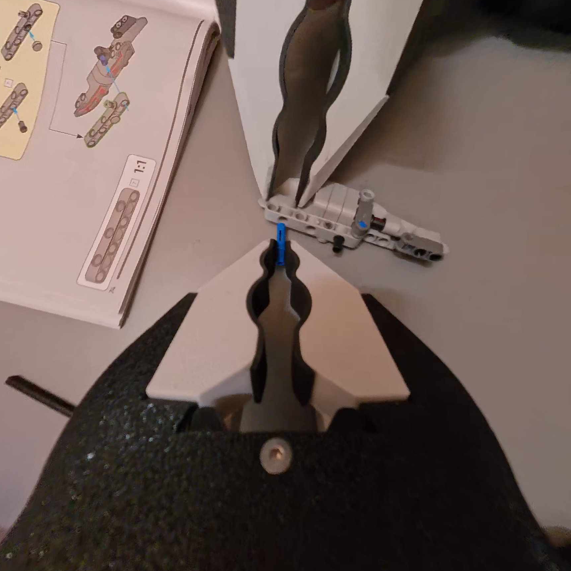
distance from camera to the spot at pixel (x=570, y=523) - 14.3 cm.
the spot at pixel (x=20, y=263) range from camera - 14.0 cm.
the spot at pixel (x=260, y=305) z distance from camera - 10.6 cm.
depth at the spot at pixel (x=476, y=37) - 18.1 cm.
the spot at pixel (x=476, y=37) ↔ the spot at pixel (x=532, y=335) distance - 20.2 cm.
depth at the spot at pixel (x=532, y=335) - 15.5 cm.
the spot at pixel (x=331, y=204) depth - 14.2 cm.
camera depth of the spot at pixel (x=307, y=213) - 14.7 cm.
